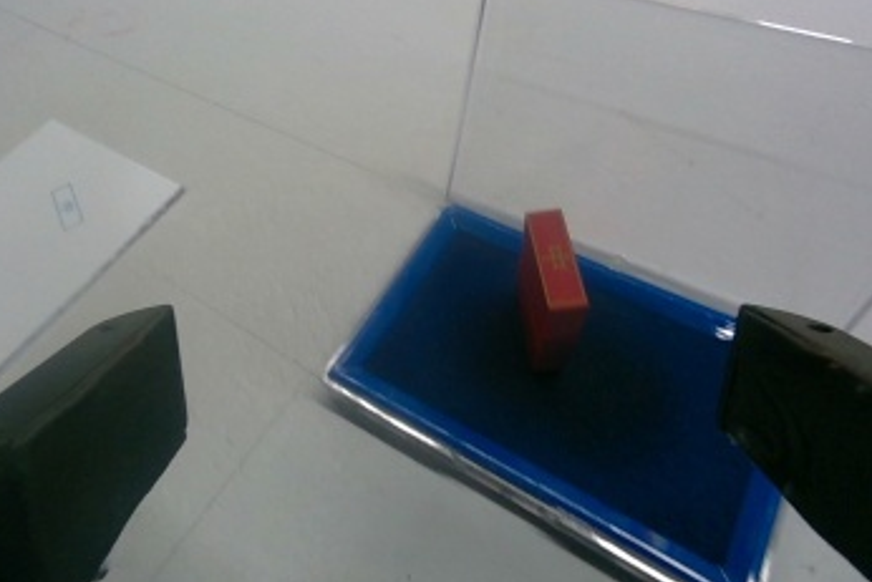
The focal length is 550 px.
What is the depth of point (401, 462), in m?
0.181
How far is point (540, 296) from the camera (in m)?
0.148
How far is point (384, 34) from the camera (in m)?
0.302
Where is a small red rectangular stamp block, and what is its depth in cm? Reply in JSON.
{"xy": [550, 288], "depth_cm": 14.3}
